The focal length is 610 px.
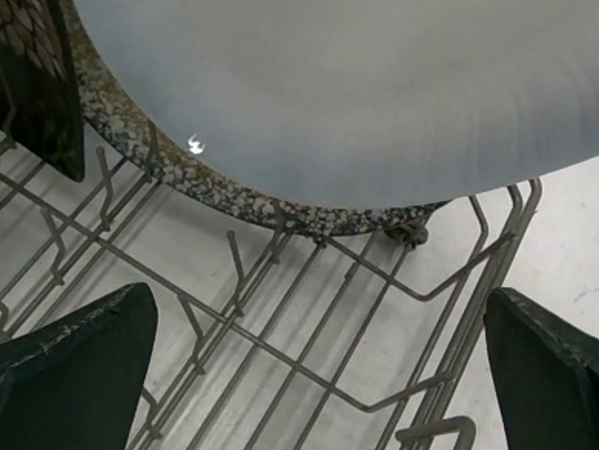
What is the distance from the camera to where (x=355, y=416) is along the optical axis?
41.2 cm

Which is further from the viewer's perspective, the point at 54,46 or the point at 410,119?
the point at 54,46

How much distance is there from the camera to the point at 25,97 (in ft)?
1.184

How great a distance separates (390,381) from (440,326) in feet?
0.183

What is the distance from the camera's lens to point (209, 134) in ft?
0.892

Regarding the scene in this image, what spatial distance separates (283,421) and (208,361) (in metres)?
0.064

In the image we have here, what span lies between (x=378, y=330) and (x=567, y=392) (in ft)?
1.158

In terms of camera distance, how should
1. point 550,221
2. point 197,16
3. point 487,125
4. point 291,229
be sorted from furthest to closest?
1. point 550,221
2. point 291,229
3. point 197,16
4. point 487,125

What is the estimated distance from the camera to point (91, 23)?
25.3 cm

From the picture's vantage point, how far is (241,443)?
39.0cm

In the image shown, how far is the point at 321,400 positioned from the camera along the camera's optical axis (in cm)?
41.0

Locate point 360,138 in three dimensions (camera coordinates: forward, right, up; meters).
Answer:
(0.243, 0.025, 0.035)

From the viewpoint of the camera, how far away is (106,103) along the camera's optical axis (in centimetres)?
38.1

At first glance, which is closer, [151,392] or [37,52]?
[37,52]

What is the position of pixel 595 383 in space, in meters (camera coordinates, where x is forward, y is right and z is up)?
(0.083, 0.043, -0.023)

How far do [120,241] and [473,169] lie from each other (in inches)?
10.84

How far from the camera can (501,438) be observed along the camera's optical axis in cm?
42.4

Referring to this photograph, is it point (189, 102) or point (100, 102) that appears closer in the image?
point (189, 102)

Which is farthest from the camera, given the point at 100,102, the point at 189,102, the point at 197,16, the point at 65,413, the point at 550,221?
the point at 550,221

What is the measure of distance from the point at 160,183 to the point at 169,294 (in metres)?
0.077

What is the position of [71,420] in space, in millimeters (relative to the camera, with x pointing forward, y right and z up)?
(108, -40, -34)

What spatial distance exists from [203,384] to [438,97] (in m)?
0.259

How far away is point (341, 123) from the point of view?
0.244m
